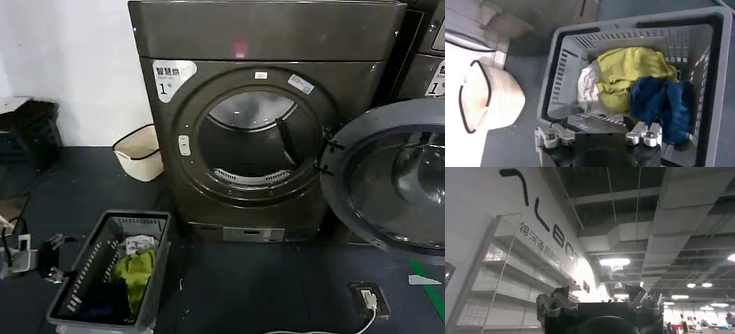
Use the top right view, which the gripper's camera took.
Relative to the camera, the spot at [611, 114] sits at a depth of 450 millimeters.
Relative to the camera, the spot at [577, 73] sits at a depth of 499 millimeters.
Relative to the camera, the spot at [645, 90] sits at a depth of 353 millimeters.
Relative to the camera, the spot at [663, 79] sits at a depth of 367 millimeters.
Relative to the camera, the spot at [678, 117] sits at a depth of 287 millimeters.
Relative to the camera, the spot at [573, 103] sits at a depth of 495 millimeters.
